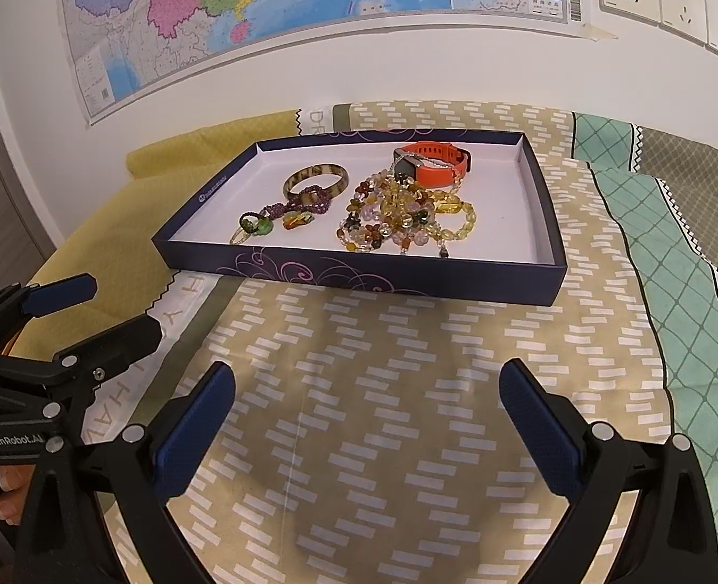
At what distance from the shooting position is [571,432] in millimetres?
64

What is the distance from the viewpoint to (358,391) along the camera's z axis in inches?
6.06

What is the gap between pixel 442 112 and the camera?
1.069 ft

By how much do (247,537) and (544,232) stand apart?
238 millimetres

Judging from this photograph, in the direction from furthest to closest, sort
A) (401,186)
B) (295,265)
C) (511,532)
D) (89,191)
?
(89,191) > (401,186) > (295,265) > (511,532)

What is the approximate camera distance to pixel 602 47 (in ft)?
0.693

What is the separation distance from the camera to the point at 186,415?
0.076 meters

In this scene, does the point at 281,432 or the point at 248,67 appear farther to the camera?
the point at 248,67

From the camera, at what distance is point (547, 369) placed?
140 mm

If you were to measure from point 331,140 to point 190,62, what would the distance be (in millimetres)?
305

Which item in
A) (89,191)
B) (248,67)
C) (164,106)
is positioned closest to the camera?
(248,67)

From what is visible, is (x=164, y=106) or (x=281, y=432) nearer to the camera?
(x=281, y=432)

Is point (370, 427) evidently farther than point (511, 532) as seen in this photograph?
Yes

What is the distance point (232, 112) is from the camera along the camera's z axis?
418 mm

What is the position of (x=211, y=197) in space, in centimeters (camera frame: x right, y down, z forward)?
(-14.8, -9.2, 29.2)

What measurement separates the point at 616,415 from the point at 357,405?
12.8 cm

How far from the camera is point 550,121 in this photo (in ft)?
0.941

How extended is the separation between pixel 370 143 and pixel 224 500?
1.057ft

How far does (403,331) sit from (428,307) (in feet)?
0.069

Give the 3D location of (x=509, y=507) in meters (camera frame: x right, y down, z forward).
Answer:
(0.060, 0.088, 0.102)

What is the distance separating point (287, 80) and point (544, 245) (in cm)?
38.0

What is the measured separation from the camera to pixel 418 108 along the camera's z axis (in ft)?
1.091

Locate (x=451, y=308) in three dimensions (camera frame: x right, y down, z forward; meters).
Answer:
(0.051, 0.010, 0.178)
